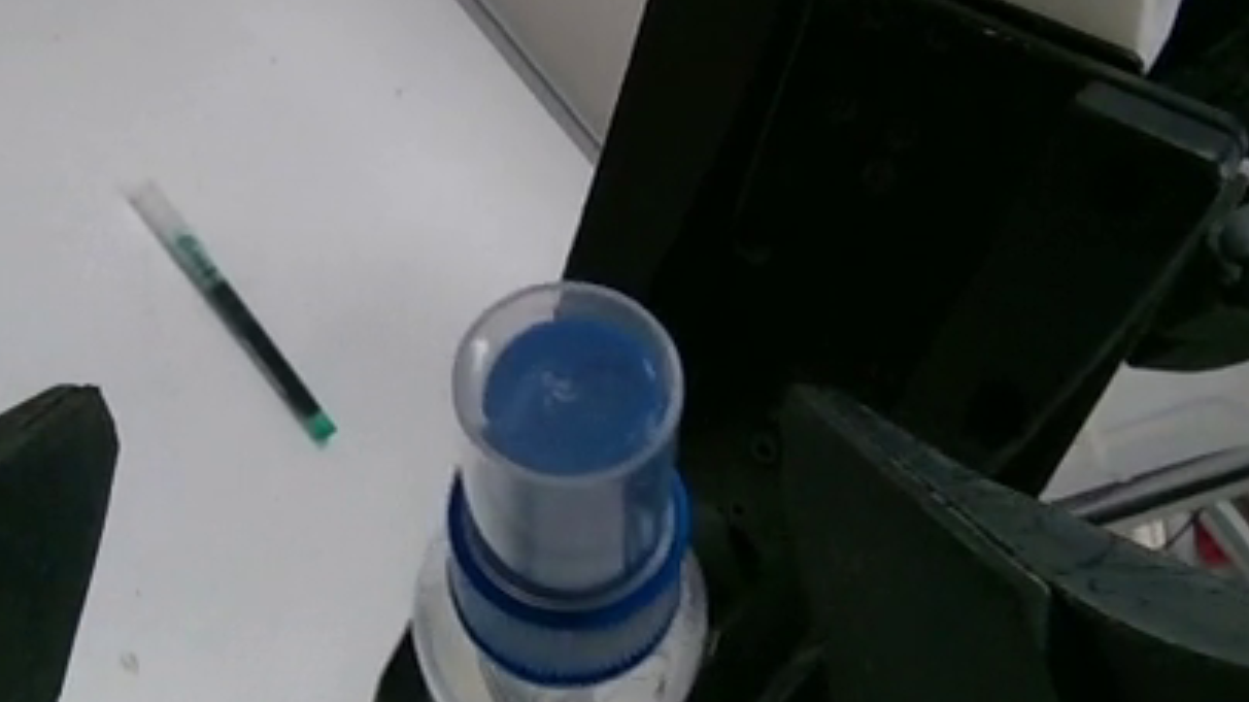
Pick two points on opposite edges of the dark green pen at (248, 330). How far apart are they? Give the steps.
True span ≈ 14.3 cm
Opposite edges: (137, 186), (332, 438)
Span in the image = √((332 − 137)² + (438 − 186)²) = 319 px
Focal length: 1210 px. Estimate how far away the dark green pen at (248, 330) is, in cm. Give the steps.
Depth = focal length × true span / span in the image = 1210 × 14.3 / 319 = 54.2 cm
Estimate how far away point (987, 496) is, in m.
0.103
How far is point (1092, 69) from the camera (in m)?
0.157
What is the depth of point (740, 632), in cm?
15.8
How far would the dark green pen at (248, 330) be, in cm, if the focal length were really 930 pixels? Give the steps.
Depth = focal length × true span / span in the image = 930 × 14.3 / 319 = 41.7 cm
